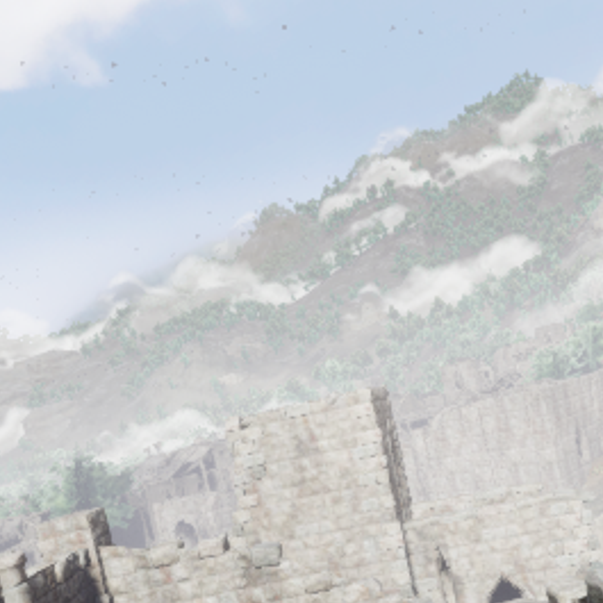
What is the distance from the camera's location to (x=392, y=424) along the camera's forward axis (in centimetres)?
2696

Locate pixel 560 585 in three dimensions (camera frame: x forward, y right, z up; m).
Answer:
(6.70, 2.60, -2.85)

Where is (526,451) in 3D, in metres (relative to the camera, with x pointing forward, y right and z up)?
(47.18, 15.24, -10.29)

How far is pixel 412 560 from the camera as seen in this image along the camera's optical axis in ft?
73.5

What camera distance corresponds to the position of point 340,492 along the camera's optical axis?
867 inches

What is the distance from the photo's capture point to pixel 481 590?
2182 centimetres

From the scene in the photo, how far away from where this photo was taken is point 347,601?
17.0 m

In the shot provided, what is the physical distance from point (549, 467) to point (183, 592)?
34706 millimetres

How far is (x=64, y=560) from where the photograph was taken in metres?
16.0

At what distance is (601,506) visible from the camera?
148 ft

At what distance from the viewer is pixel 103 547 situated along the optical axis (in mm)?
17603

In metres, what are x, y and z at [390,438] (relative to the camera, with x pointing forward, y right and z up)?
(24.24, 3.04, -4.77)

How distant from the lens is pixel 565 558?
70.1 feet

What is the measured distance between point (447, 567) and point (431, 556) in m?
1.49
